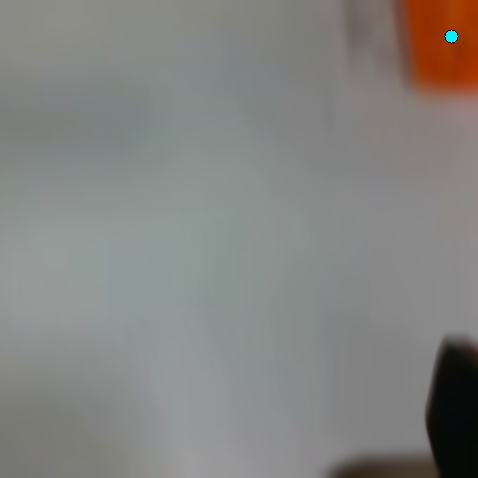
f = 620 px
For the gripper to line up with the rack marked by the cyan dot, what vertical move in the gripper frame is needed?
Jog 35 millimetres up.
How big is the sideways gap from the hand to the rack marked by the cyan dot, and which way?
Around 169 millimetres to the right.
